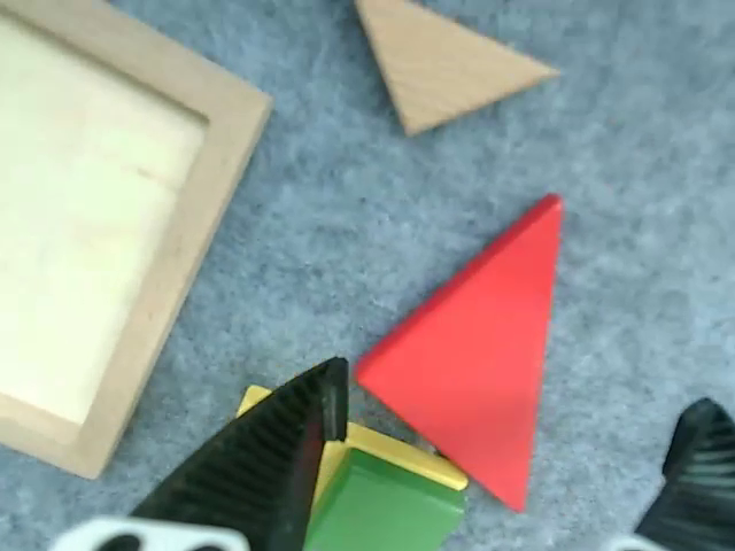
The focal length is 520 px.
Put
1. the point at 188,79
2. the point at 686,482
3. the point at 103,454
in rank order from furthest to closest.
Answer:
1. the point at 103,454
2. the point at 188,79
3. the point at 686,482

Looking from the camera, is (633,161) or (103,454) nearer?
(633,161)

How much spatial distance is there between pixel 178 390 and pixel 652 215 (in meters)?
0.133

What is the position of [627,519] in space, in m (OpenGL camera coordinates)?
(0.075, -0.074, -0.159)

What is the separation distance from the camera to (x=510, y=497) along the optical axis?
0.151m

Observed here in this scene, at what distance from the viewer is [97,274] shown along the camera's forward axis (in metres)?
0.133

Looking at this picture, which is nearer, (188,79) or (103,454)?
(188,79)

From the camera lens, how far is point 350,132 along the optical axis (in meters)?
0.120

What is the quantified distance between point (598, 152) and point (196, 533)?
4.35 inches

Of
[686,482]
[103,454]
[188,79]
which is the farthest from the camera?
[103,454]

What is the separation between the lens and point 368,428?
0.150 m

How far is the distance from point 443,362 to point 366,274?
0.099 ft

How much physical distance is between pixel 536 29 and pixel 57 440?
0.164 meters

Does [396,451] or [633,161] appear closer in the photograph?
[633,161]

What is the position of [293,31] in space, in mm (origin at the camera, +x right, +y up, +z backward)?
(-19, 53, -113)

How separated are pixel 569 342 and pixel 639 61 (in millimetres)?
70

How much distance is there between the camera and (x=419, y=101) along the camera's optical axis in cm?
10.9

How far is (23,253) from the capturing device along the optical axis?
0.132 metres

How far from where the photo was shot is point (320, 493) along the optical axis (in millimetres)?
146

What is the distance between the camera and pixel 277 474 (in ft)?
0.286

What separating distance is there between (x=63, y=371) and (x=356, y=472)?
0.086 metres

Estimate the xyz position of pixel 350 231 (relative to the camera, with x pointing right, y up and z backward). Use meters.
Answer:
(-0.008, 0.011, -0.128)

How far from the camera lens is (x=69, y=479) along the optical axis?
16.0 cm
